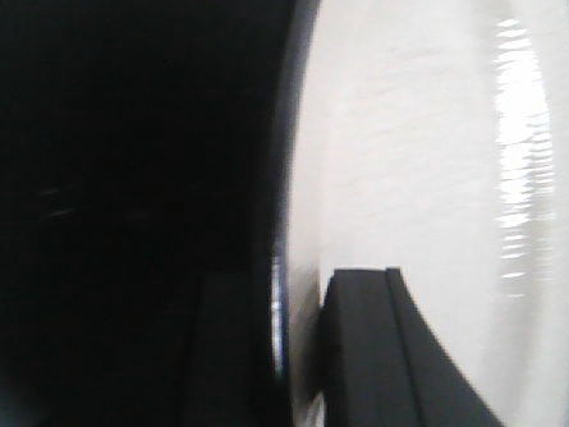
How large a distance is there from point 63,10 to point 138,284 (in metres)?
0.07

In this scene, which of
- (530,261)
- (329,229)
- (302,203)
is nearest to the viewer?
(302,203)

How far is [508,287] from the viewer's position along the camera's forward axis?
23.1cm

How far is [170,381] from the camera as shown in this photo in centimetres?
7.6

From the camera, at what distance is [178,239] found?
0.17m

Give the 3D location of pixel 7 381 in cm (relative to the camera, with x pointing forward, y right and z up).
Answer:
(14.2, -6.0, -3.6)

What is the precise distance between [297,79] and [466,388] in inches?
1.91

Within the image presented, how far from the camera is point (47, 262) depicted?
0.474ft

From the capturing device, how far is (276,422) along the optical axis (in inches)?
3.37

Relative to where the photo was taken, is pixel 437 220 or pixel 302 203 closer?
pixel 302 203

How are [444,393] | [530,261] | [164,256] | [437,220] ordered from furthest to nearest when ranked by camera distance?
[530,261], [437,220], [164,256], [444,393]

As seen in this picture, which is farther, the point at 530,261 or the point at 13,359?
the point at 530,261

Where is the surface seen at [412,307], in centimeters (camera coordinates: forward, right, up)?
(9.5, 1.9, -1.4)

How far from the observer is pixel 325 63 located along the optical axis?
0.354ft

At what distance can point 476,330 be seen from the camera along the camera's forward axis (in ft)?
0.70

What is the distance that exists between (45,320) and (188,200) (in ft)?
0.15

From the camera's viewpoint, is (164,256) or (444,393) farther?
(164,256)

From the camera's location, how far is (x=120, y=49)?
0.15 m

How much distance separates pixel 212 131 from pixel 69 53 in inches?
1.75

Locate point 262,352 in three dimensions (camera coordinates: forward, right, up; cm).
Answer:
(8.6, -0.3, -1.8)

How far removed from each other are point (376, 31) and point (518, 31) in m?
0.08

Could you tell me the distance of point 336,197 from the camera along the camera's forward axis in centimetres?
13.9

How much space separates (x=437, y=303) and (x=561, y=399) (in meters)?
0.09
